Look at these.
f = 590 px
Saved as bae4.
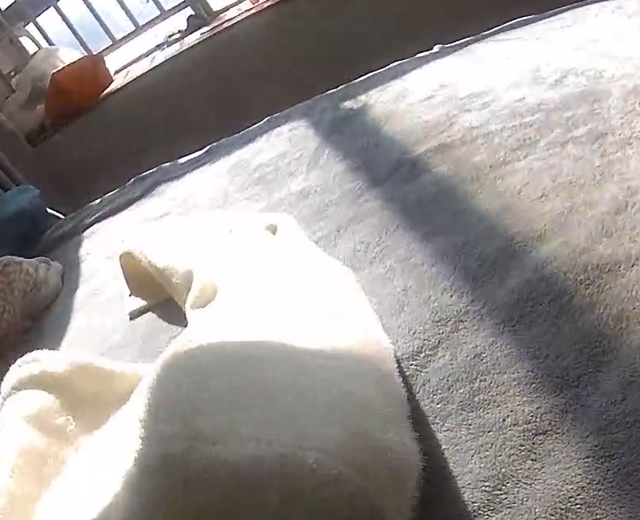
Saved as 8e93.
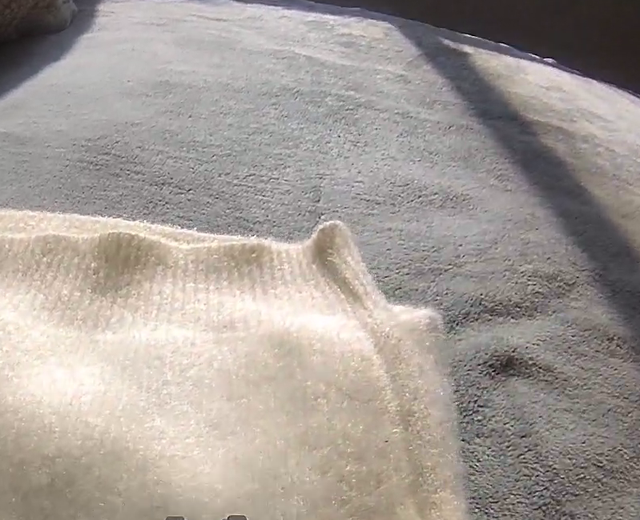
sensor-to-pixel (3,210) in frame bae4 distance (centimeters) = 110
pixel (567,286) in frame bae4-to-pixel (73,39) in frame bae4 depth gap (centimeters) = 192
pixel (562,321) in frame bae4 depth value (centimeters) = 39
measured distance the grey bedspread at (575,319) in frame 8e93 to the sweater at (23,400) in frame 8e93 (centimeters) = 29
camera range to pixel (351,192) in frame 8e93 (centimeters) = 40
